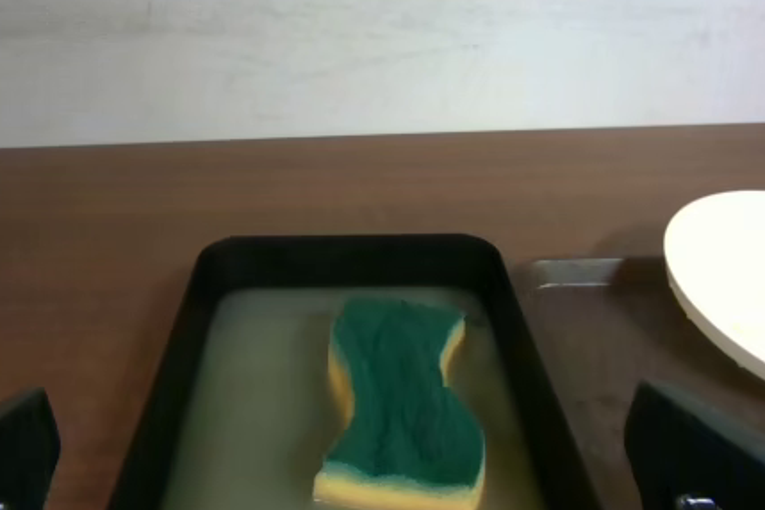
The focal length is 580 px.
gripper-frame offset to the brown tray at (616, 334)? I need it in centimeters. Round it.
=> It's 17 centimeters right, 15 centimeters down and 21 centimeters forward in the gripper's frame.
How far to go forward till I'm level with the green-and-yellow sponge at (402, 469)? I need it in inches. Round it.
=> Estimated 4 inches.
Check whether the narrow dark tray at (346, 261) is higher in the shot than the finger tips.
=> Yes.
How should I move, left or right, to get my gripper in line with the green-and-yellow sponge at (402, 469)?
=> Should be right.
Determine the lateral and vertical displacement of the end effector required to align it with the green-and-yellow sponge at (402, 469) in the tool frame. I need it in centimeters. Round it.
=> Go 2 centimeters right and 13 centimeters down.
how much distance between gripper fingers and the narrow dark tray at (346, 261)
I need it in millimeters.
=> Around 286 millimeters, I'd say.
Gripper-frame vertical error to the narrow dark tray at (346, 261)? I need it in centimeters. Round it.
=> It's 13 centimeters down in the gripper's frame.
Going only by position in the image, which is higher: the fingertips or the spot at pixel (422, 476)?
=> The fingertips are higher in the image.
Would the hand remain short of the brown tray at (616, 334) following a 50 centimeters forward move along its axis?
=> no
